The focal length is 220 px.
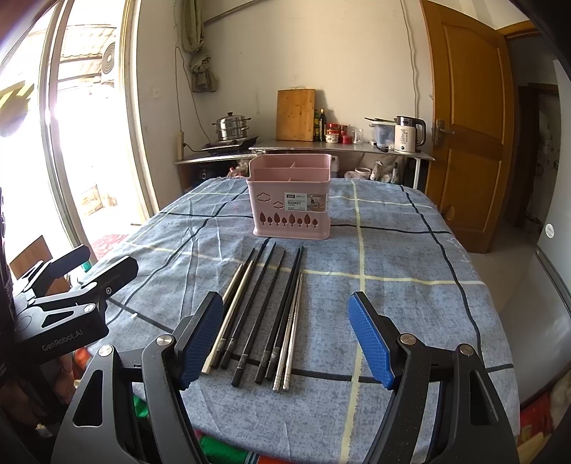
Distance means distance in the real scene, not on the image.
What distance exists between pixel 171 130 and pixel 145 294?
1572 mm

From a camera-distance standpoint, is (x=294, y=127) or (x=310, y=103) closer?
(x=310, y=103)

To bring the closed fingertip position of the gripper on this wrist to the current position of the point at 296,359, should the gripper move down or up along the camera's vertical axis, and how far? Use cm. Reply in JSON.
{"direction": "down", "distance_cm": 8.9}

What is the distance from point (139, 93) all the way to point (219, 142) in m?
0.750

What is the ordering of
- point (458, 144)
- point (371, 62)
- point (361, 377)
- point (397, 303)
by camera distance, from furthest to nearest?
point (371, 62) → point (458, 144) → point (397, 303) → point (361, 377)

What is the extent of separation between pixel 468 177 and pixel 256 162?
1.566 metres

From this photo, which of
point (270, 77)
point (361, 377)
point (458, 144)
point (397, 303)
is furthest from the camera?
point (270, 77)

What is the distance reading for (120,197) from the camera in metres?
1.942

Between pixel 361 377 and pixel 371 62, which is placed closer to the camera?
pixel 361 377

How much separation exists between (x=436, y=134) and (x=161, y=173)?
6.440 ft

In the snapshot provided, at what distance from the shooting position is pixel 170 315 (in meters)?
0.258

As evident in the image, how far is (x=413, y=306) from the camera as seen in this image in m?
0.244

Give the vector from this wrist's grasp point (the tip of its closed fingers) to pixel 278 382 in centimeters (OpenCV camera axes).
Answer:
(-0.6, 10.1, 5.1)

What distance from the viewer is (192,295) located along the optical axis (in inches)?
11.53

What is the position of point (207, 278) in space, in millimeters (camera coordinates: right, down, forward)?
(-119, 60, 324)

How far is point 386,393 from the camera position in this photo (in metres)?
0.156

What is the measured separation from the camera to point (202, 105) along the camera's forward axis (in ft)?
5.326

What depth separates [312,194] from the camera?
0.362 m

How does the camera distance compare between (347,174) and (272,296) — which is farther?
(347,174)

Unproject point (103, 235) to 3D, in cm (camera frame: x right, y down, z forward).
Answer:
(-224.3, -6.1, 205.4)

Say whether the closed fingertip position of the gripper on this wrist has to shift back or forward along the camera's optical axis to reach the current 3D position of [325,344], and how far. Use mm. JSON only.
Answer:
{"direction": "forward", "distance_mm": 88}

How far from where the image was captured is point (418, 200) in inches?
21.13

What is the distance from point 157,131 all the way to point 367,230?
1583 mm

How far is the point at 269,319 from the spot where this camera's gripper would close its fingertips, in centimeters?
14.2

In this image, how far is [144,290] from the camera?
0.297 metres

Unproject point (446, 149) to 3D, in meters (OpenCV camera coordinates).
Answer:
(1.092, -0.609, 1.076)

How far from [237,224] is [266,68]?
1.683 meters
